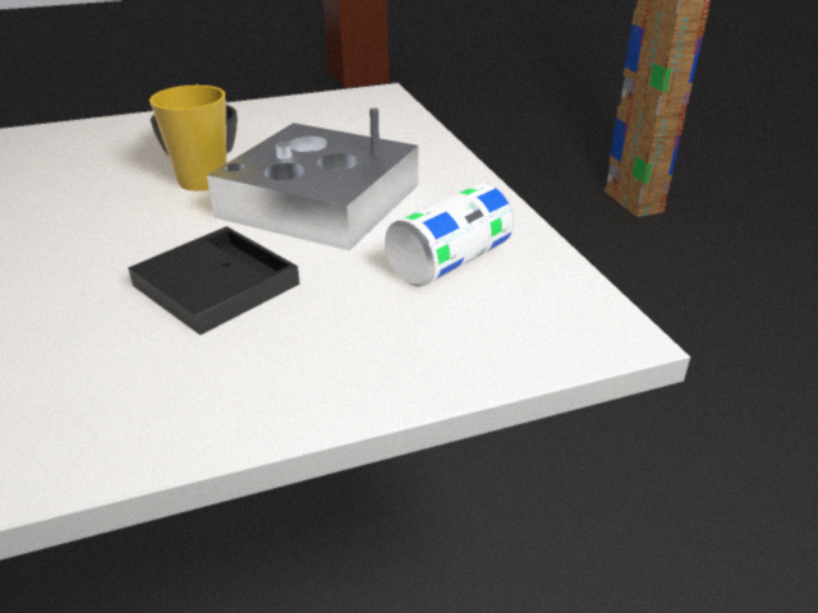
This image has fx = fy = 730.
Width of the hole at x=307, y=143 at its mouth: 1.9 in
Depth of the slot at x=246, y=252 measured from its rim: 0.7 in
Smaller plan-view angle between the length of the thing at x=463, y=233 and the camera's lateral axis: 44 degrees
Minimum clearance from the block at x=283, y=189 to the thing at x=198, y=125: 1.5 in
